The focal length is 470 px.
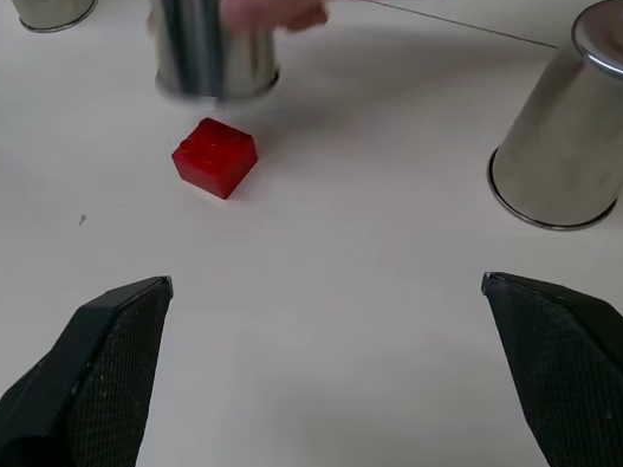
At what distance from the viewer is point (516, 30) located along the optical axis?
1.011ft

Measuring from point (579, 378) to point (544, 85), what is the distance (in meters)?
0.169

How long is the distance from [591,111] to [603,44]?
0.024 metres

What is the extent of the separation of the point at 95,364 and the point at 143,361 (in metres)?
0.020

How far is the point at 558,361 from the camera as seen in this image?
0.078 metres

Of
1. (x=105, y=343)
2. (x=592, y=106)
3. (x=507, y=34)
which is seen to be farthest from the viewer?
(x=507, y=34)

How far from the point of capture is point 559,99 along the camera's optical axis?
198mm

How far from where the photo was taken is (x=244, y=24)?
0.182 meters

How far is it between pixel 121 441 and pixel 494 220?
0.212m

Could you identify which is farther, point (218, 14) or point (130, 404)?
point (218, 14)

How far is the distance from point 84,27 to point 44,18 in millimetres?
28

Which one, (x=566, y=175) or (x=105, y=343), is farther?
(x=566, y=175)

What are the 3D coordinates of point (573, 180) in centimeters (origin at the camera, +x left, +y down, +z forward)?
(-11.7, -2.4, 21.6)

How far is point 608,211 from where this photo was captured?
240 millimetres

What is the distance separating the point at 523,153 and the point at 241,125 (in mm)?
149

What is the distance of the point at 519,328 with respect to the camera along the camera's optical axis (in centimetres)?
9.2

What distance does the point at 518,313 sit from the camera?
0.092 meters

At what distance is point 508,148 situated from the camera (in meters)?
0.237

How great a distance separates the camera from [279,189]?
250 millimetres

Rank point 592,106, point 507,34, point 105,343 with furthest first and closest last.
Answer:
point 507,34, point 592,106, point 105,343

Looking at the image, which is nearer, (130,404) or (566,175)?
(130,404)

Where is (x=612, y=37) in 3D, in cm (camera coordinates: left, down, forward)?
(-11.1, -7.3, 18.1)

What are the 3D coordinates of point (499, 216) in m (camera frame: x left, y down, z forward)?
(-0.094, -0.008, 0.241)
